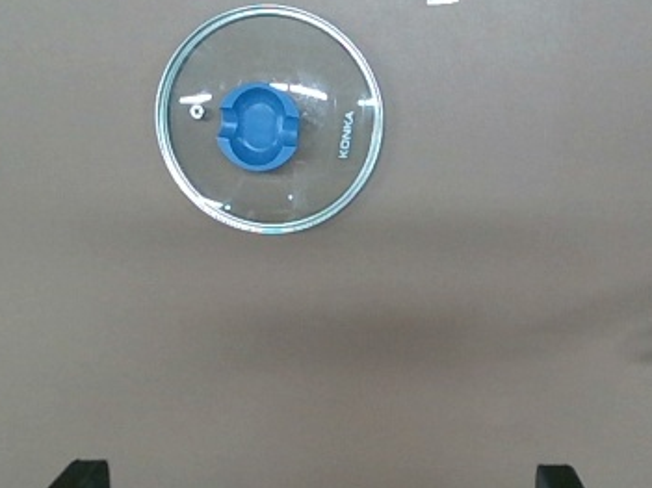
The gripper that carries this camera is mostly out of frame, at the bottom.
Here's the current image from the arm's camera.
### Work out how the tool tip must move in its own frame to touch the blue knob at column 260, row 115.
left by 0.067 metres, up by 0.095 metres and forward by 0.347 metres

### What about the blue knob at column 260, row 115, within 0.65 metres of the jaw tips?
yes

